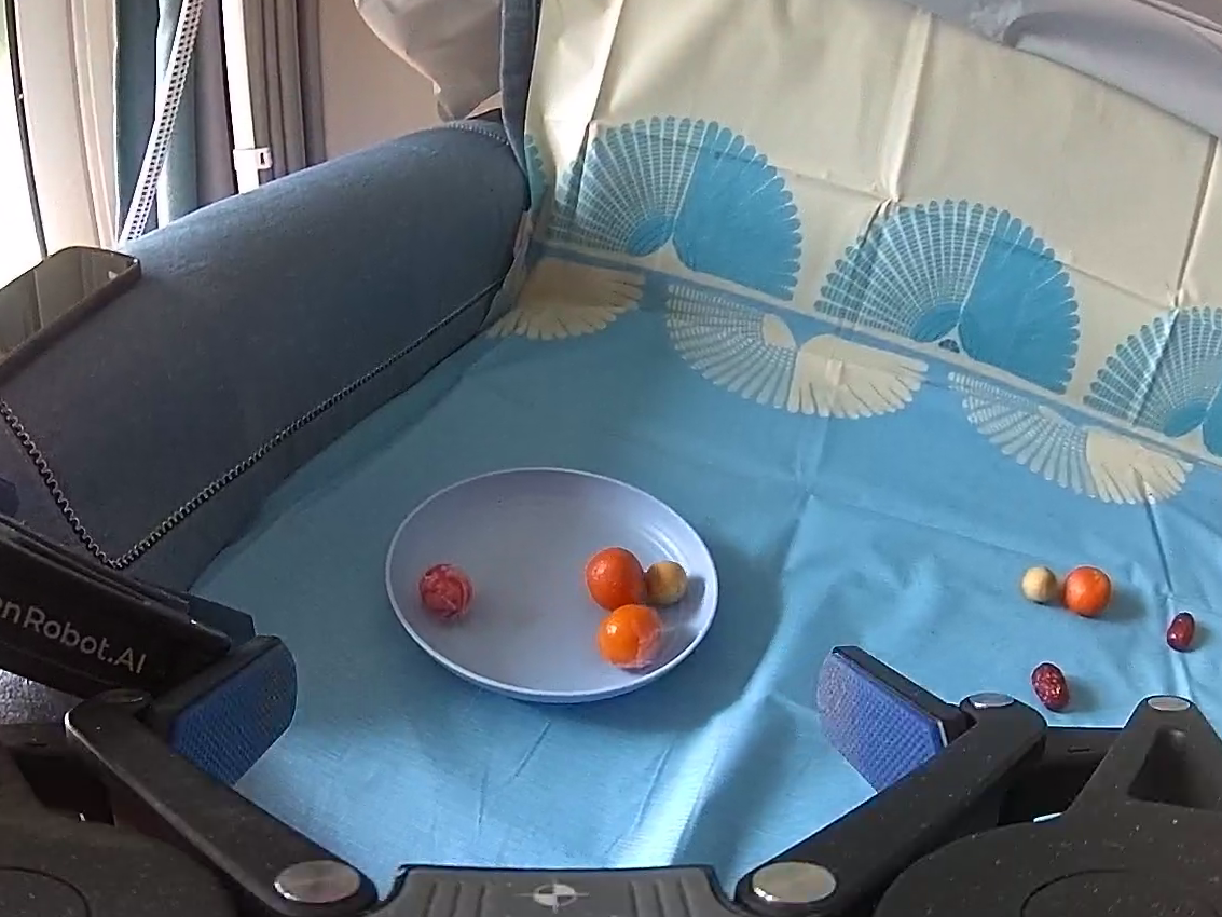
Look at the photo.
- If the robot turned its wrist camera as little as possible so that the beige ball @ (x=1035, y=585) ended up dead centre, would it turn left or right? Answer in JSON.
- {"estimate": "right"}
- To start with the rightmost of the two items in the image, which should the arm pick up, the orange @ (x=609, y=575) or the beige ball @ (x=1035, y=585)? Answer in JSON.
- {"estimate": "the beige ball"}
